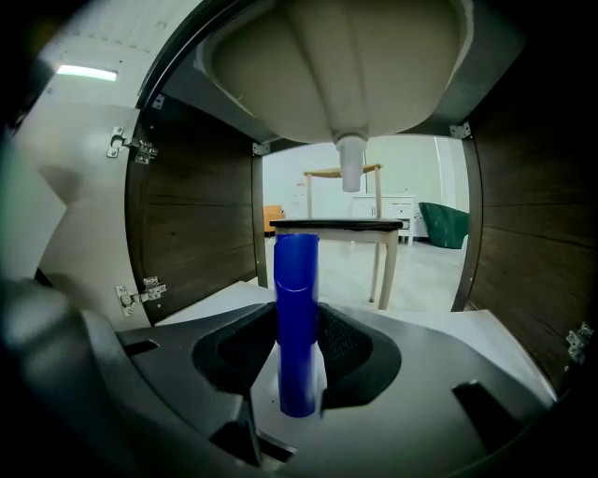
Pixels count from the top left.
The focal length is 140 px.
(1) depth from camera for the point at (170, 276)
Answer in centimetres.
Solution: Roughly 24.4 centimetres from the viewpoint.
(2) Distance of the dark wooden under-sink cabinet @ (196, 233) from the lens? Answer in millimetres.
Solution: Maybe 308 millimetres.
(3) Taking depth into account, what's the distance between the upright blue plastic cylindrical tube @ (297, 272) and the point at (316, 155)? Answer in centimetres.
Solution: That's roughly 314.0 centimetres.
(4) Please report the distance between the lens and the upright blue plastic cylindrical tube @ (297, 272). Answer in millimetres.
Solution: About 91 millimetres from the camera.
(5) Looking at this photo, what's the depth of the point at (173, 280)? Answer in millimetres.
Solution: 249 millimetres from the camera.
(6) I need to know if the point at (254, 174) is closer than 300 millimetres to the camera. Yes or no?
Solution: No
